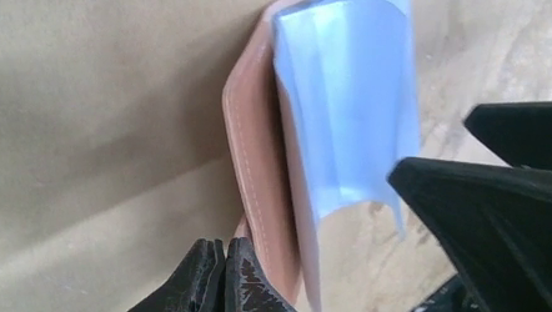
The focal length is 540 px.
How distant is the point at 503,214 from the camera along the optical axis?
0.17 metres

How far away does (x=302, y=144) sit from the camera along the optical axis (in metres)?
0.21

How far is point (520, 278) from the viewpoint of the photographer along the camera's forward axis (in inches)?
6.81

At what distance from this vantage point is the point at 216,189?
21.1cm

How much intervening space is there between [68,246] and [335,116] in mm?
117

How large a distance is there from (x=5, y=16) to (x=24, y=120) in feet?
0.10

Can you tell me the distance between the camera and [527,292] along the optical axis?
172 mm

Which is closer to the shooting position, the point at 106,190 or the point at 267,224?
the point at 106,190

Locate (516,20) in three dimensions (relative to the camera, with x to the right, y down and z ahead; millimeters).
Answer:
(154, -87, 350)

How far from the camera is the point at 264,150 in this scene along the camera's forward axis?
0.21m

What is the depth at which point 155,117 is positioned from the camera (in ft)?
0.60

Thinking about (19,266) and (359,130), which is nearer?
(19,266)

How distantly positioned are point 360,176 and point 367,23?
6.9 cm

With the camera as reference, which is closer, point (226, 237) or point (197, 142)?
point (197, 142)

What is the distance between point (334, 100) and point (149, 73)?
0.08 m

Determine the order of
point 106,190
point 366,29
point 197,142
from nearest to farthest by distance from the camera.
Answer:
point 106,190 < point 197,142 < point 366,29

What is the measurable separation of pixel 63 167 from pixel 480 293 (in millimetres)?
142

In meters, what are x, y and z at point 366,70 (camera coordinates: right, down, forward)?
(0.038, -0.036, 0.228)

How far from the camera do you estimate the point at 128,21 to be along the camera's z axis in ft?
0.54

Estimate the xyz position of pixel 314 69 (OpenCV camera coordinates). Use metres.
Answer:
(0.015, -0.034, 0.212)

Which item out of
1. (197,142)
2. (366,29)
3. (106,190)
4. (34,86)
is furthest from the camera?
(366,29)

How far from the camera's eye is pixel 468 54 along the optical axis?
320 mm

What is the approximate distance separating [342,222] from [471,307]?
0.19 metres
